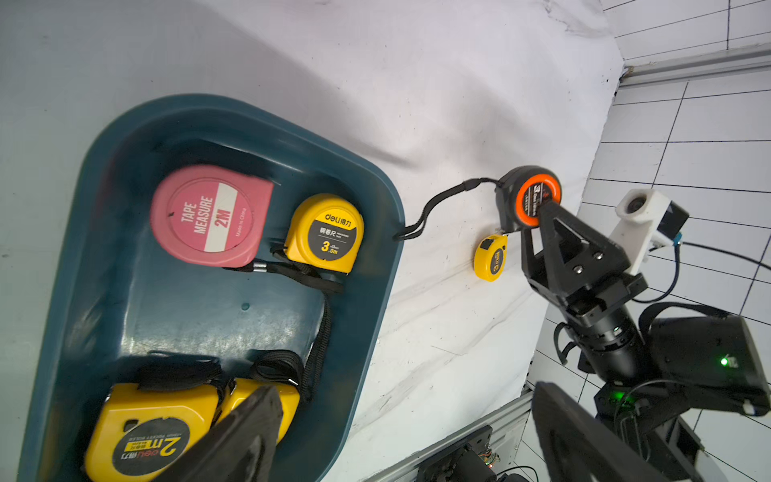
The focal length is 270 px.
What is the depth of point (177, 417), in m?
0.171
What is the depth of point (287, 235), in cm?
20.1
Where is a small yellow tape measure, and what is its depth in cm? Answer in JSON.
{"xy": [491, 250], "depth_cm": 36.2}
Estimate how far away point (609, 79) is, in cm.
52.9
